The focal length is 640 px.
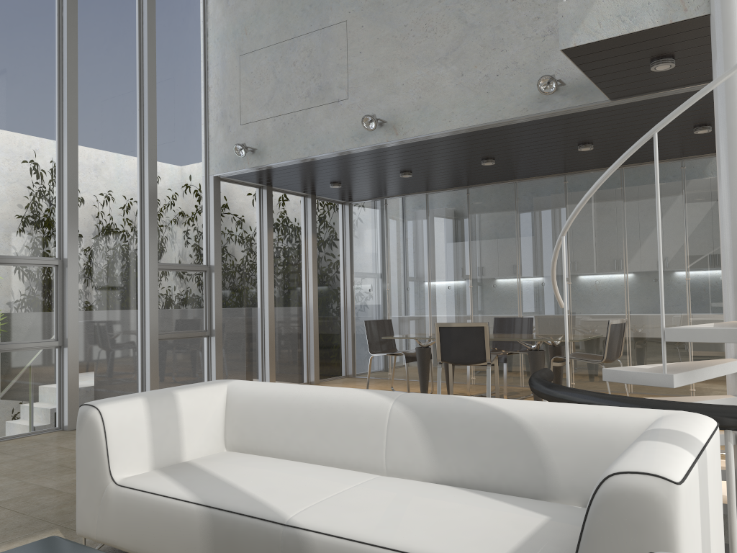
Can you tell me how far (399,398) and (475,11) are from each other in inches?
163

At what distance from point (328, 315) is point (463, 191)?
2693 millimetres

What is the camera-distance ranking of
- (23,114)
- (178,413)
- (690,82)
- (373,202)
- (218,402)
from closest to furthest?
(178,413), (218,402), (690,82), (23,114), (373,202)

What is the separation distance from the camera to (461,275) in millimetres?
8759

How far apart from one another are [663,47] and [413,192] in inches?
207

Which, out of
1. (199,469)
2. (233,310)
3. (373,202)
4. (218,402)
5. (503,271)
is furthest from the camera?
(373,202)

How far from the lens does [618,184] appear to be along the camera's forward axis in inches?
302

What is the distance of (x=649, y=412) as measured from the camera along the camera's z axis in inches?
92.6

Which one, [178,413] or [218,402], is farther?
[218,402]

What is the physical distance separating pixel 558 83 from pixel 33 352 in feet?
17.1

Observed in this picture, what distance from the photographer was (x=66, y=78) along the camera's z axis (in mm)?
6119

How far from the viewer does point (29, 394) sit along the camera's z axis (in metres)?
5.81

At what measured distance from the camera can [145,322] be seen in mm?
6815

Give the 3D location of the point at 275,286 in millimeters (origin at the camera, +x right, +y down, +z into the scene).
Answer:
(-1253, 131, 8580)

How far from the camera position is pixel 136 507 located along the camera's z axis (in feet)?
8.90

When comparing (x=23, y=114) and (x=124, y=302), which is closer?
(x=23, y=114)

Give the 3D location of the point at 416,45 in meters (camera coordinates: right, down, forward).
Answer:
(0.45, -2.20, 6.06)

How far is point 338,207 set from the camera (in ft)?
32.3

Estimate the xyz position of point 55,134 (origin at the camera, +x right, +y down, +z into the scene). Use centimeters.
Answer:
(-300, -136, 612)

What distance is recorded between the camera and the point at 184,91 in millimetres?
7435

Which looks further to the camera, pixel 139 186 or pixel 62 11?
pixel 139 186

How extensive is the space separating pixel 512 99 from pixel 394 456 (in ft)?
12.3

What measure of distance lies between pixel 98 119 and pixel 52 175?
80 centimetres
